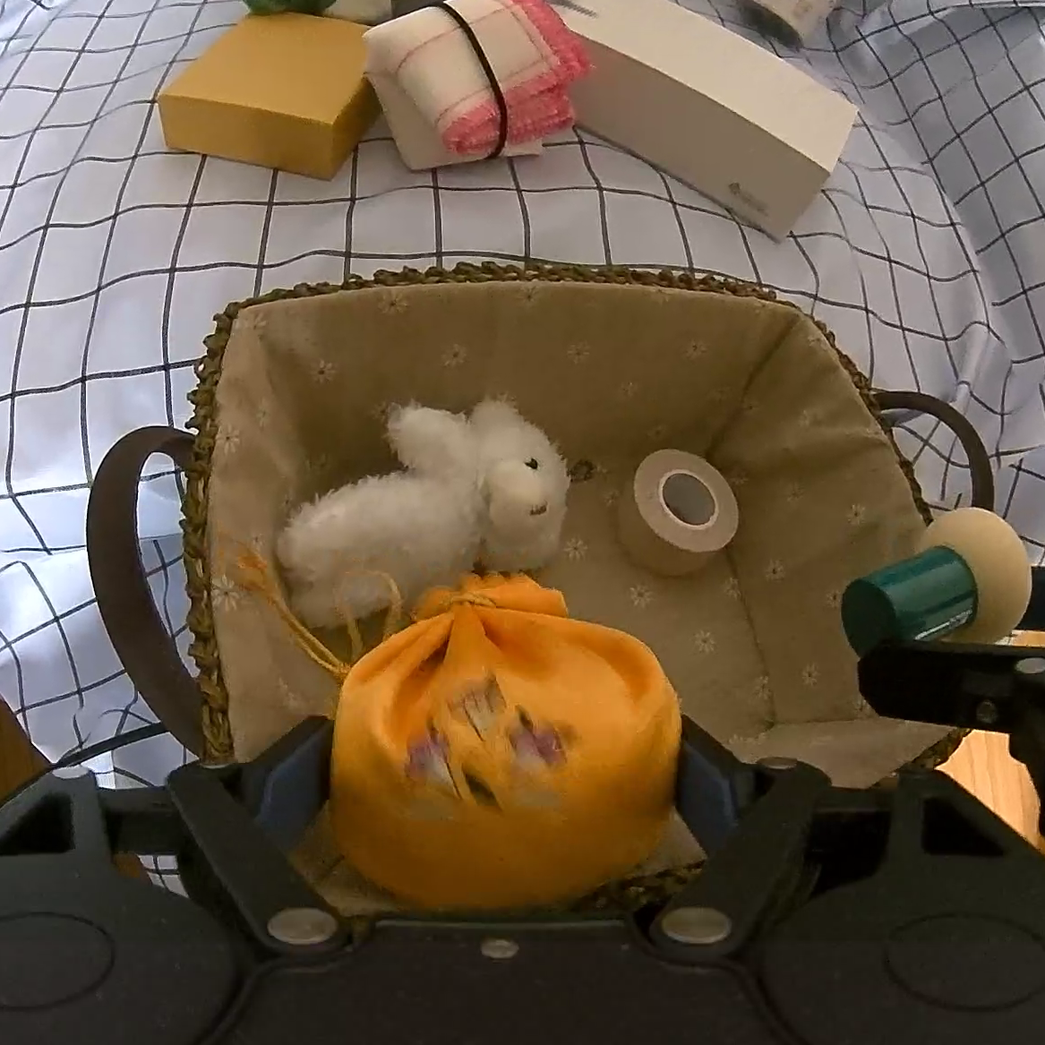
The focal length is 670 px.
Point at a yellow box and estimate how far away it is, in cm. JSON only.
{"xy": [279, 92], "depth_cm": 20.8}
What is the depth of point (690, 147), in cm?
24.8
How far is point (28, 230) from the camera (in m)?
0.21
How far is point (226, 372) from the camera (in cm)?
17.6
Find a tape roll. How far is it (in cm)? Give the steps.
Pixel: (677, 512)
Opposite edges: (626, 486), (726, 544)
Span in the image = sqrt((726 - 626)^2 + (544 - 486)^2) = 116 px
Actual span: about 4.7 cm
Distance = focal length * actual span / span in the image = 670 * 4.7 / 116 = 27.1 cm
